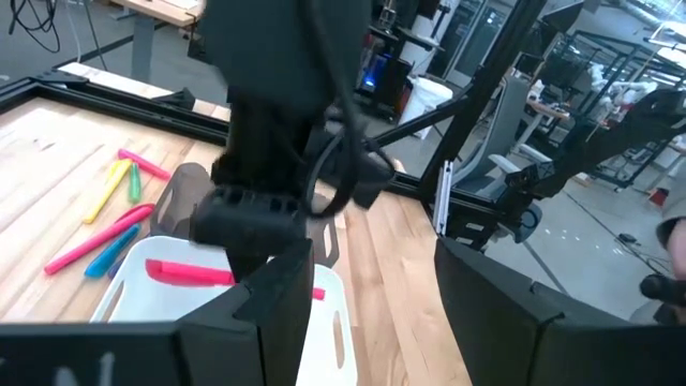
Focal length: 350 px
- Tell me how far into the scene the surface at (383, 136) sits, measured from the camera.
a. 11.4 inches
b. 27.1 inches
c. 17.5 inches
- b
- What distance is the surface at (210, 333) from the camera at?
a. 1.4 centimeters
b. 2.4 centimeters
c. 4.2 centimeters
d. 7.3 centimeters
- c
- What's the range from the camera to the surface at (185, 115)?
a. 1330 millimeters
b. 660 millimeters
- b
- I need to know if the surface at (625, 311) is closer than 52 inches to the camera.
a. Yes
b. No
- b
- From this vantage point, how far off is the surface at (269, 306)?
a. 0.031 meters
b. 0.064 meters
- b
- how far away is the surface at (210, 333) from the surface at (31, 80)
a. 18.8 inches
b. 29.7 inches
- b
